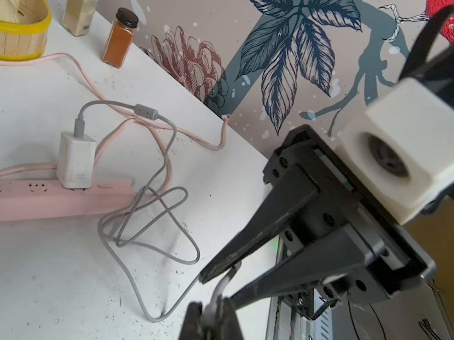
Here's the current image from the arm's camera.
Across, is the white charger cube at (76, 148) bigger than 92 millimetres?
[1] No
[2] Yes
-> 1
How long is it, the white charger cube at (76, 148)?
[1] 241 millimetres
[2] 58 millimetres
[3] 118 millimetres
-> 2
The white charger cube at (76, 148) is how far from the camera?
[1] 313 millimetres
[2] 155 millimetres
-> 1
